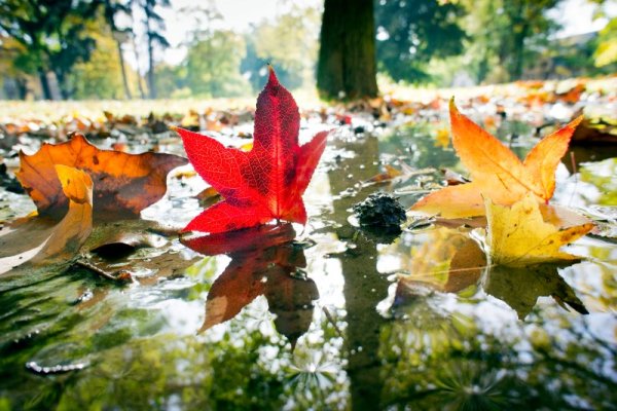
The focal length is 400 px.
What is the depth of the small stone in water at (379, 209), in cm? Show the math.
Opposite edges: (353, 211), (406, 211)
Actual span ≈ 3.7 cm
Span in pixels = 406 - 353 = 53 px
Distance = focal length * actual span / span in pixels = 400 * 3.7 / 53 = 27.9 cm
